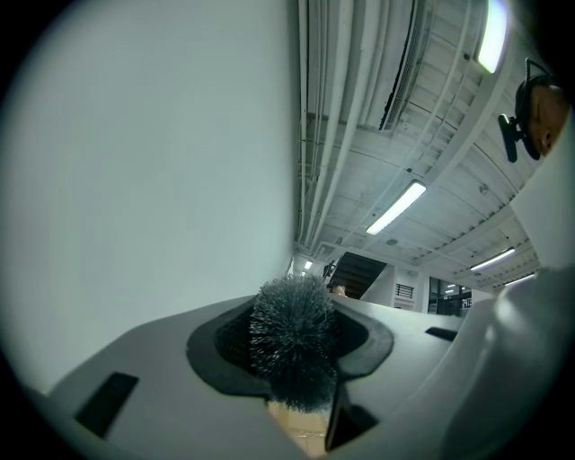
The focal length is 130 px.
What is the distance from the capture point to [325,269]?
4278 mm

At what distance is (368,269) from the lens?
3180 mm

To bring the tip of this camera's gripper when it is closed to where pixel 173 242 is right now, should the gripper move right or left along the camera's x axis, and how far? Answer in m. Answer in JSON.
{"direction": "left", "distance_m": 0.361}

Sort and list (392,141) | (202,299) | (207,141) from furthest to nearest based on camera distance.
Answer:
1. (392,141)
2. (202,299)
3. (207,141)

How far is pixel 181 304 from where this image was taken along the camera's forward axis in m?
0.419

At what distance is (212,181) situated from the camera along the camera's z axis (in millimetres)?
450

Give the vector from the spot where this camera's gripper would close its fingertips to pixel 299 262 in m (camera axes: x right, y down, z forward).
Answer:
(0.430, 1.043, 4.367)

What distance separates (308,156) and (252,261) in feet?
4.197

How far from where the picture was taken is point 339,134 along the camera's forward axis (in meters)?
1.248

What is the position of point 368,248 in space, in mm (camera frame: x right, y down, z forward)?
(1955, 433, 2930)

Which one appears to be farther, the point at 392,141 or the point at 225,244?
the point at 392,141

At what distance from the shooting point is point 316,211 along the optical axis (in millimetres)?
2026

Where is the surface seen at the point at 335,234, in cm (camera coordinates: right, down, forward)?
(112.9, 8.7, 302.4)

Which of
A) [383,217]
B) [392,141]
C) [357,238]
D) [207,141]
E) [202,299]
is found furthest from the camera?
[357,238]

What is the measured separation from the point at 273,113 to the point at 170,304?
1.074 metres

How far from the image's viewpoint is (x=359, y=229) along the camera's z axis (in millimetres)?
2523

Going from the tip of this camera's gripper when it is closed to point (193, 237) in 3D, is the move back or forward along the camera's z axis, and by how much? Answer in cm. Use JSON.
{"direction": "forward", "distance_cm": 32.4}

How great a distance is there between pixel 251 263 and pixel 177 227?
2.448 feet

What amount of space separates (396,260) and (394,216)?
2.029 m

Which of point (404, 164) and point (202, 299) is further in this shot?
point (404, 164)

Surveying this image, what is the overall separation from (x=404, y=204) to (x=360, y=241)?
67.16 inches

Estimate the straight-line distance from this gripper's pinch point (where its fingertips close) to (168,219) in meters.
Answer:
0.416

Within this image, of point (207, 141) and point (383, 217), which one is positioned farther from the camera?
point (383, 217)

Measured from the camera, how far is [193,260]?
0.456 meters

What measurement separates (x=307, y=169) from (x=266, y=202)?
2.822ft

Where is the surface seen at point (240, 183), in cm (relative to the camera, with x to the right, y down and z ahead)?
(-22.6, -22.9, 62.7)

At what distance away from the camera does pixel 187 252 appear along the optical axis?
0.417m
